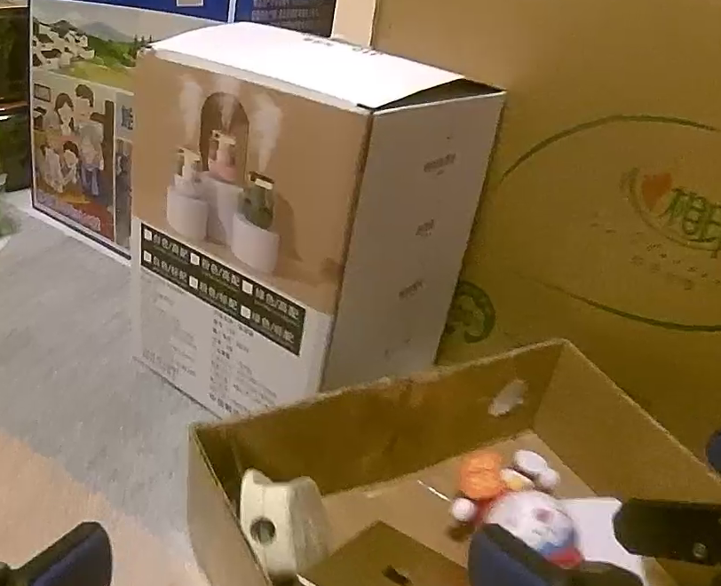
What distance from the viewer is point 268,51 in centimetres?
28.5

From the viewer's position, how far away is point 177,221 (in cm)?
30.7

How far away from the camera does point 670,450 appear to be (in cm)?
29.3

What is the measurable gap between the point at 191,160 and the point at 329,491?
16.6 centimetres

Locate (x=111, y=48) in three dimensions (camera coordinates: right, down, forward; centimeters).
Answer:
(-16.1, -16.8, 39.9)

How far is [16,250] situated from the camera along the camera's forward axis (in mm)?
448

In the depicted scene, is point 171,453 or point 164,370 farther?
point 164,370

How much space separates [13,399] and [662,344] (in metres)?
0.35

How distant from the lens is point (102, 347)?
0.37 m

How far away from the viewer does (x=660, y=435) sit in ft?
0.98

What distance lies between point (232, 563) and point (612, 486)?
21.4cm

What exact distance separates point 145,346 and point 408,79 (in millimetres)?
206

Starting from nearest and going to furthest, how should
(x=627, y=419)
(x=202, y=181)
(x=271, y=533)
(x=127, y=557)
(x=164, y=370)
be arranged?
1. (x=271, y=533)
2. (x=127, y=557)
3. (x=202, y=181)
4. (x=627, y=419)
5. (x=164, y=370)

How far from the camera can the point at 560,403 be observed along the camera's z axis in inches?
13.94

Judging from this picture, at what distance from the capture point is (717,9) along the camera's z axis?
0.26 meters

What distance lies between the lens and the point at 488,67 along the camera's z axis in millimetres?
336

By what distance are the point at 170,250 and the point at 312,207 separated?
96 millimetres

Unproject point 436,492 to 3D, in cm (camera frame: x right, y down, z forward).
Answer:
(3.9, 9.8, 31.7)

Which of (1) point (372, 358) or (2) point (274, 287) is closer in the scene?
(2) point (274, 287)

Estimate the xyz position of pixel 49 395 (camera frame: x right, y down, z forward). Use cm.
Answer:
(-16.8, 5.3, 32.6)

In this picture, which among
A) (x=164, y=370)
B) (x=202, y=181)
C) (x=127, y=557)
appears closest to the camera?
(x=127, y=557)

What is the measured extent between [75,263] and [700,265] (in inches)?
15.83

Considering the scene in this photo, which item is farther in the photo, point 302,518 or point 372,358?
point 372,358
